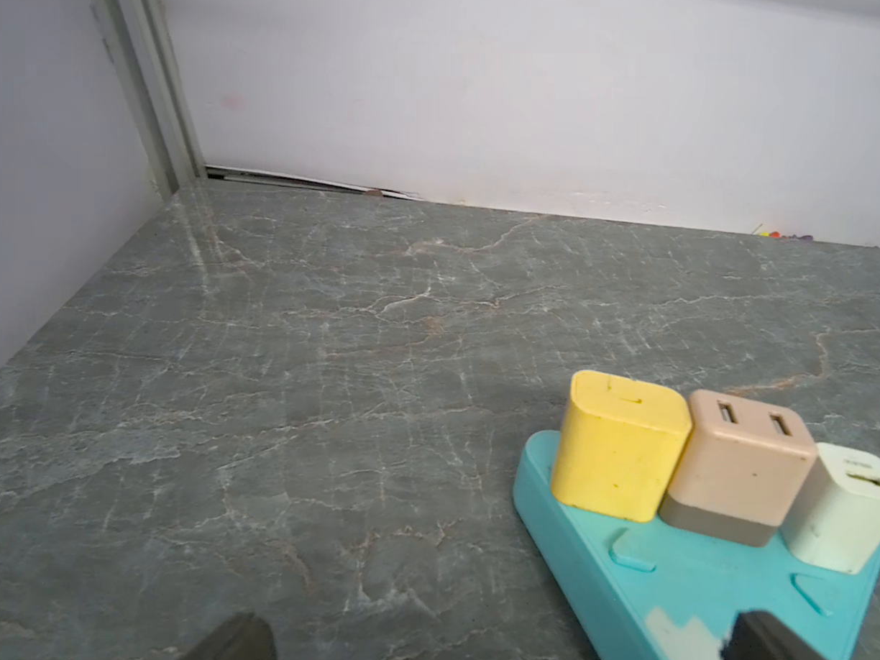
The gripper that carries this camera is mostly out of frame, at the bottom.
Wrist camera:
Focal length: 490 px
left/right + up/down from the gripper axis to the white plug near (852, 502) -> right: 4.8 inches, down: 1.0 inches
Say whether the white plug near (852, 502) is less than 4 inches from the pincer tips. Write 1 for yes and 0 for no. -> 0
